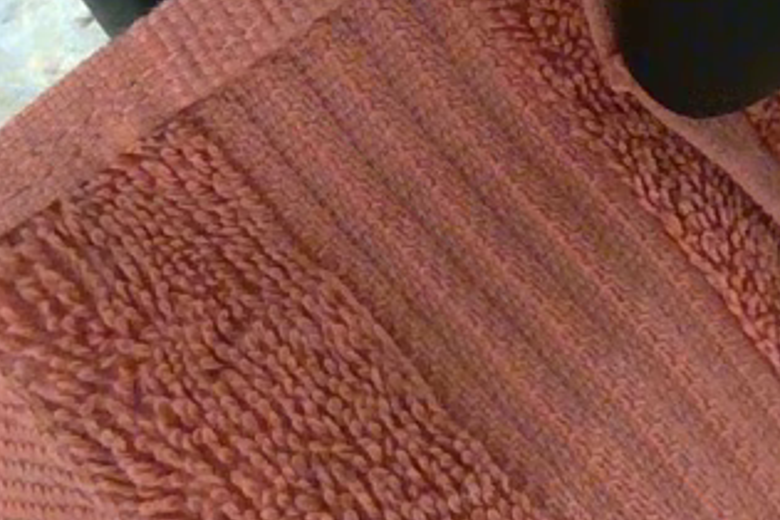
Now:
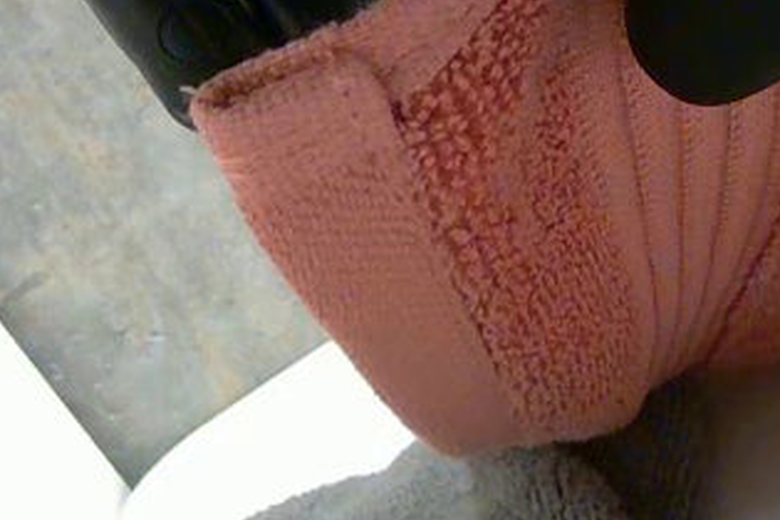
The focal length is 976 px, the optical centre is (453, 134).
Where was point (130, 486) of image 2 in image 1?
out of view
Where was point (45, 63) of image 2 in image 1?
out of view
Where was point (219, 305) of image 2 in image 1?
out of view
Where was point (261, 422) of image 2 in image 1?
out of view
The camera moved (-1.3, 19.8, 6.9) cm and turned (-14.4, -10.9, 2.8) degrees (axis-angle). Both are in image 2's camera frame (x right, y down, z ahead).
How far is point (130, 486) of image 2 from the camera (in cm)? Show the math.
Match in image 1: out of view, so can't triangulate
Depth by eye ≈ 61.6 cm
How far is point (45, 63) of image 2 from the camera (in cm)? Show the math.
Match in image 1: out of view, so can't triangulate
Depth by eye ≈ 58.0 cm
